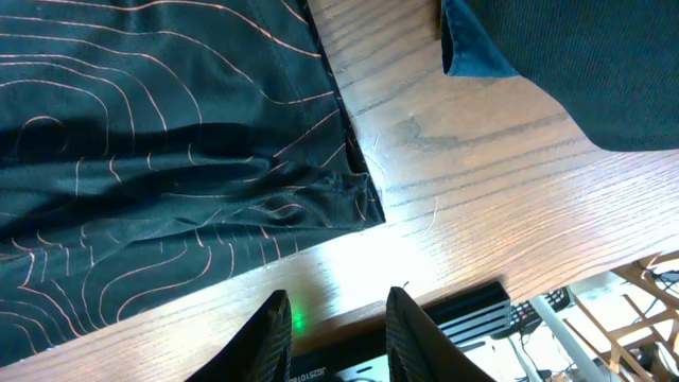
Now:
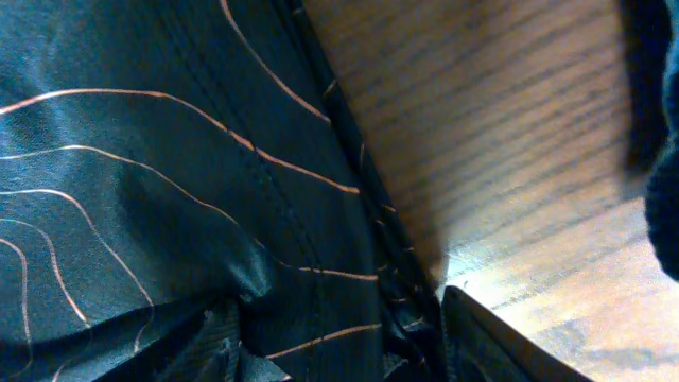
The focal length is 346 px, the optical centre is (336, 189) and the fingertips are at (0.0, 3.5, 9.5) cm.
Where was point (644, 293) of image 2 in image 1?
[450, 99]
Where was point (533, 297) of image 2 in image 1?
[391, 100]
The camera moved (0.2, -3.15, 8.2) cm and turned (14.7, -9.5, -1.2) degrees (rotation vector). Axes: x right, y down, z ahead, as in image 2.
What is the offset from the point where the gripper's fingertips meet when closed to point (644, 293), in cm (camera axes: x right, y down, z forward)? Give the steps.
Same point in image 1: (450, 99)
Lens distortion: small
Corrected for the turn = (450, 99) rotated by (-14.7, 9.5, 1.2) degrees = (514, 190)
Disparity in x = 514 - 644 = -130 px
Pixels from centre = 514 - 336 = 178 px
Depth = (focal length · move right - pixels from centre · move ahead) / disparity = (346 · 0.2 - 178 · 8.2) / (-130) = (69.2 - 1459.6) / (-130) = -1390.4 / (-130) = 10.7 cm
Right of the camera ≈ 9.7 cm
Down from the camera ≈ 3.3 cm
Offset = (right, down, depth) - fingertips = (9.7, 3.3, 10.7) - (0.0, 3.5, 9.5) = (9.7, -0.2, 1.2) cm
Would the fingertips close on that exact spot? no
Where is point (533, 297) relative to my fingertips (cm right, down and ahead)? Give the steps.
Same point in image 1: (391, 100)
Lens distortion: small
Corrected for the turn = (391, 100) rotated by (-14.7, 9.5, 1.2) degrees = (450, 191)
Disparity in y = 191 - 297 = -106 px
Pixels from centre = 191 - 189 = 2 px
Depth = (focal length · move down - pixels from centre · move ahead) / disparity = (346 · (-3.15) - 2 · 8.2) / (-106) = (-1089.9 - 16.4) / (-106) = -1106.3 / (-106) = 10.4 cm
Right of the camera = (x - centre x) · depth / focal length = (533 - 336) · 10.4 / 346 = 5.9 cm
Down from the camera = (y - centre y) · depth / focal length = (297 - 189) · 10.4 / 346 = 3.2 cm
Offset = (right, down, depth) - fingertips = (5.9, 3.2, 10.4) - (0.0, 3.5, 9.5) = (5.9, -0.3, 0.9) cm
Would the fingertips close on that exact spot? no
